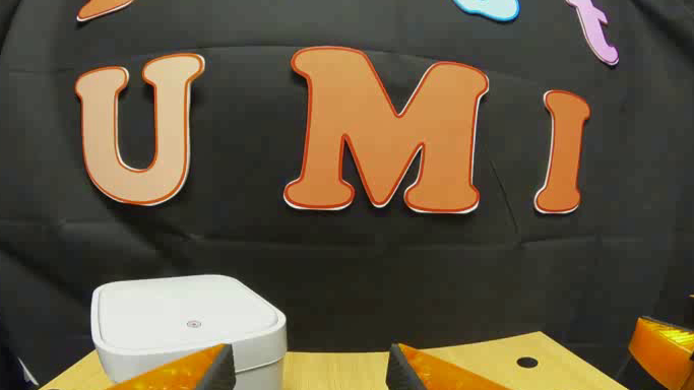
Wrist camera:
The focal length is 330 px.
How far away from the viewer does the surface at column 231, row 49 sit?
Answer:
518 millimeters.
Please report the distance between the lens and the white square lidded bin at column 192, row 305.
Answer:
348 millimeters.
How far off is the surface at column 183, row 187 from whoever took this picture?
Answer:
541 millimeters.
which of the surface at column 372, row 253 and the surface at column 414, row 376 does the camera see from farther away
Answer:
The surface at column 372, row 253.
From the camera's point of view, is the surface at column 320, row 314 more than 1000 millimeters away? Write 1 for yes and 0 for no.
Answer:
0
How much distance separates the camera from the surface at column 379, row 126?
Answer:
548 millimeters.
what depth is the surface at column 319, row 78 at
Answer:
531 millimeters.
